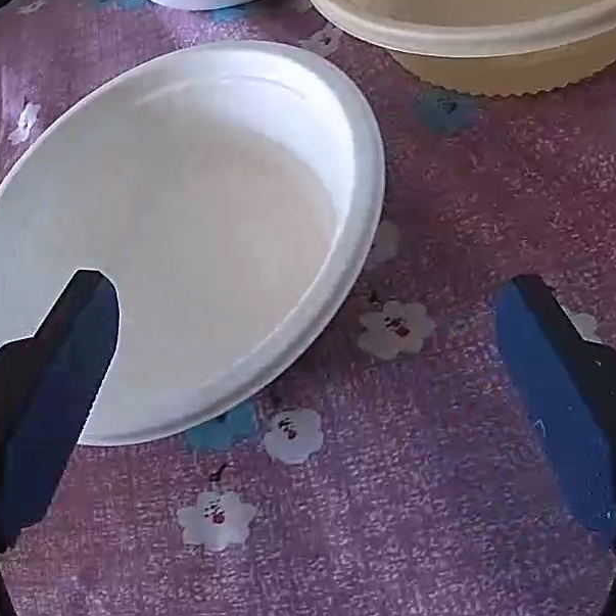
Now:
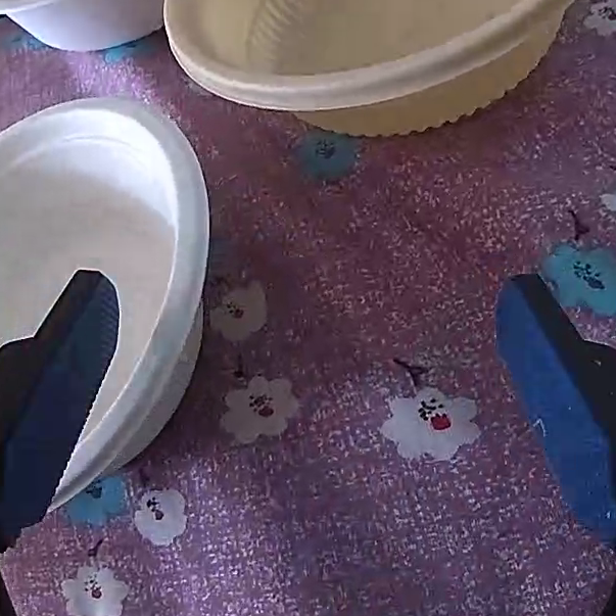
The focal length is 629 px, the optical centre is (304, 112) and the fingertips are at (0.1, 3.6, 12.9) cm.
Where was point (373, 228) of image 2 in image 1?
[495, 173]
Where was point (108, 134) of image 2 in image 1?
[256, 72]
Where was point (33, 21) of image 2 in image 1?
out of view
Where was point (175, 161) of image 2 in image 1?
[339, 96]
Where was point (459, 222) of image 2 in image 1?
[576, 166]
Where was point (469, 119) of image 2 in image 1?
[575, 86]
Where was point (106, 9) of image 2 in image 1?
out of view
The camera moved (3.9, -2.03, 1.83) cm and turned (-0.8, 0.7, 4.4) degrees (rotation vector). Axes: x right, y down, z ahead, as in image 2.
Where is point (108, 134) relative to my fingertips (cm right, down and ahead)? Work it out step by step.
Same point in image 1: (256, 72)
Lens distortion: small
Corrected for the turn = (256, 72) rotated by (0.8, -0.7, -4.4) degrees = (245, 67)
Disparity in x = 245 - 108 = 137 px
Pixels from centre = 245 - 304 = -59 px
Depth = (focal length * move right - pixels from centre * move ahead) / disparity = (629 * 3.9 - (-59) * 1.83) / 137 = (2453.1 - (-107.97)) / 137 = 2561.07 / 137 = 18.7 cm
Right of the camera ≈ -6.0 cm
Down from the camera ≈ 0.7 cm
Offset = (right, down, depth) - fingertips = (-6.0, 0.7, 18.7) - (0.1, 3.6, 12.9) = (-6.1, -2.9, 5.8) cm
If I closed now, would that point be between the fingertips? no
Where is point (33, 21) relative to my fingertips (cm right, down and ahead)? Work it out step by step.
Same point in image 1: out of view, so can't triangulate
Depth by eye ≈ 24.2 cm
Right of the camera ≈ -11.3 cm
Down from the camera ≈ -3.7 cm
Offset = (right, down, depth) - fingertips = (-11.3, -3.7, 24.2) - (0.1, 3.6, 12.9) = (-11.4, -7.3, 11.3) cm
If I closed now, would that point be between the fingertips? no
